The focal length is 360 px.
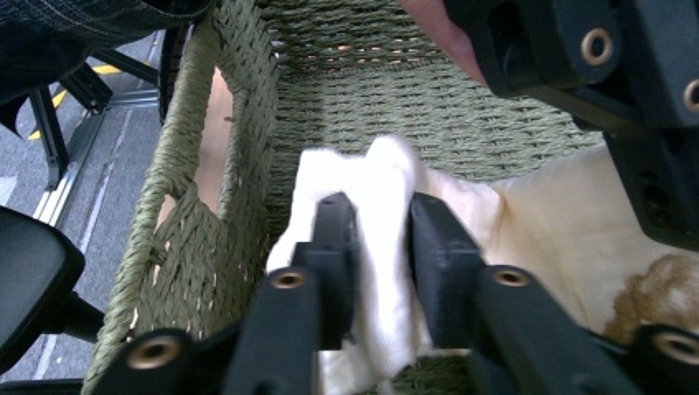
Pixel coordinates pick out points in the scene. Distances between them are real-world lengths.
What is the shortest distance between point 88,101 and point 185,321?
139.7 centimetres

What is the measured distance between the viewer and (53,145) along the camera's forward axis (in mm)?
1090

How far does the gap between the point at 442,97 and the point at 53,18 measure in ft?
0.753

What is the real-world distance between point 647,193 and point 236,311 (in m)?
0.161

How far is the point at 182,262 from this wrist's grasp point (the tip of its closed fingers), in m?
0.071

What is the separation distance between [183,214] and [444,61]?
0.238 m

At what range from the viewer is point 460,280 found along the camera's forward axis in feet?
0.229

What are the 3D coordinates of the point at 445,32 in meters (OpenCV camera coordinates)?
(0.023, -0.039, 0.083)

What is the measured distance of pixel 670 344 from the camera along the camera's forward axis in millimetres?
53

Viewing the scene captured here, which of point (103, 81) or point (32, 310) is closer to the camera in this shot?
point (32, 310)

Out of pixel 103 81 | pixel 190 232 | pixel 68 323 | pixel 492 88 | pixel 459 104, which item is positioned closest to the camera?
pixel 492 88

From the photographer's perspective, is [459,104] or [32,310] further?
[459,104]

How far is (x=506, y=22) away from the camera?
0.227 ft

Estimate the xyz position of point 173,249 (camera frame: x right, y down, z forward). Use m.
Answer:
(-0.060, 0.018, 0.122)

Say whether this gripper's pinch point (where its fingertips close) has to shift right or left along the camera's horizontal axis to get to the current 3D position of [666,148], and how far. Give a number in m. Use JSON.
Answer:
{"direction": "right", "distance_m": 0.054}

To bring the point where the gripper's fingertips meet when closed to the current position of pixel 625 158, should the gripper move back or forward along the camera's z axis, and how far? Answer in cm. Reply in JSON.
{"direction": "back", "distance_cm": 3.2}

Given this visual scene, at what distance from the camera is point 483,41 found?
0.072 meters

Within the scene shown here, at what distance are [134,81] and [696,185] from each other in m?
1.529

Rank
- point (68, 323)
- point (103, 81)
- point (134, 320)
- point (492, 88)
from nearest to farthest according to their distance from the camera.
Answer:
1. point (492, 88)
2. point (134, 320)
3. point (68, 323)
4. point (103, 81)

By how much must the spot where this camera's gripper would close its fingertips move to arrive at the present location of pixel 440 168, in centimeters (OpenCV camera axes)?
(5.3, -2.6, 13.0)

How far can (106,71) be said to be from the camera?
1.312m

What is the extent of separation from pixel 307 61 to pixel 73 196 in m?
1.136

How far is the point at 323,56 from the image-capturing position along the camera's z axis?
28.0cm

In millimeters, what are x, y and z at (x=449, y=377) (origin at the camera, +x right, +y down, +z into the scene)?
(52, 93, 184)

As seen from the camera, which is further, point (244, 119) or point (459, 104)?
point (459, 104)

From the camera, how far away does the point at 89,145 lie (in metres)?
1.168

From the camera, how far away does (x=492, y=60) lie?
2.83 inches
